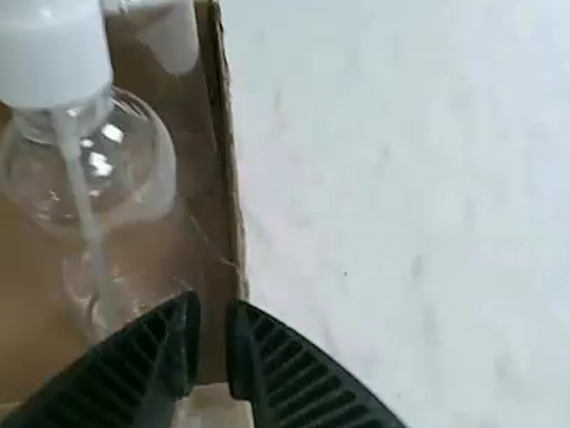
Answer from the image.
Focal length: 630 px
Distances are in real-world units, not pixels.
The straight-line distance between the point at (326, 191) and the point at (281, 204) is 0.8 in.
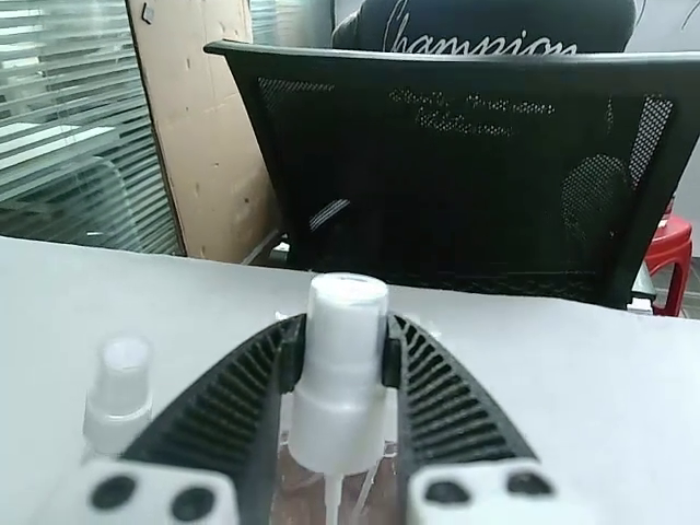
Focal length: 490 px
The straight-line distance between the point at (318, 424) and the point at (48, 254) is 19.9 in.
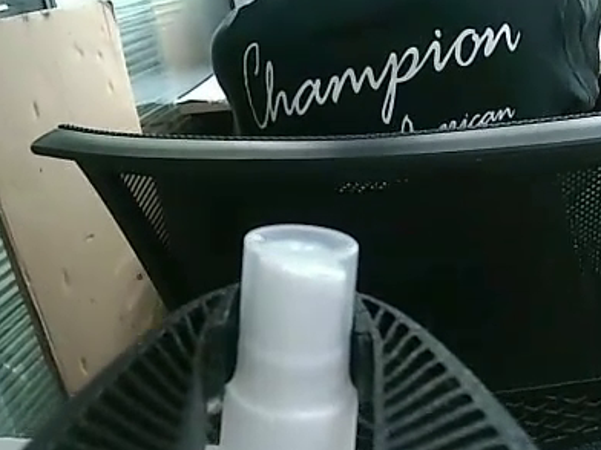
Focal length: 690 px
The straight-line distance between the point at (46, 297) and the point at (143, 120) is 20.6 in.
